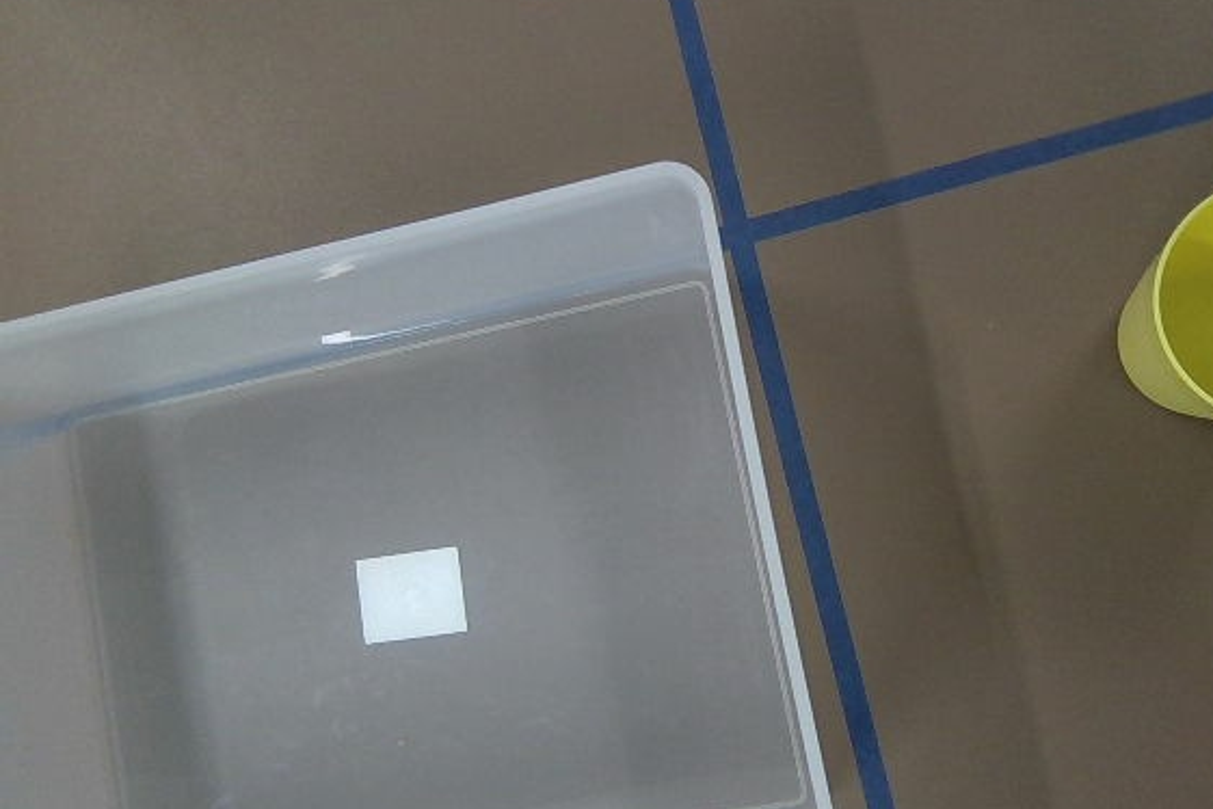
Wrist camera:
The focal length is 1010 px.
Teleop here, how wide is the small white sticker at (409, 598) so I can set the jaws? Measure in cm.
Probably around 4.4 centimeters.
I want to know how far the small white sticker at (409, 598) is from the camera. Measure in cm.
Around 41.3 centimeters.
